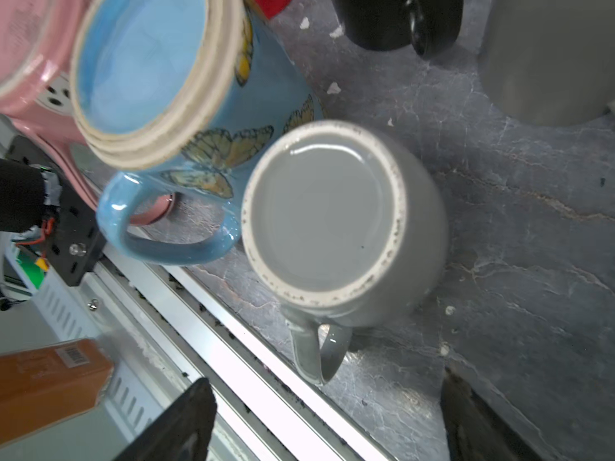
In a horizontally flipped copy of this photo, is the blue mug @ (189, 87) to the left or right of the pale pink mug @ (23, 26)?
left

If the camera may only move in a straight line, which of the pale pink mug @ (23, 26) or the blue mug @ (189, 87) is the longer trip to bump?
the pale pink mug

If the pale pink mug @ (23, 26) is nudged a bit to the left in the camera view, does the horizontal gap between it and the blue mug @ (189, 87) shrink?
no

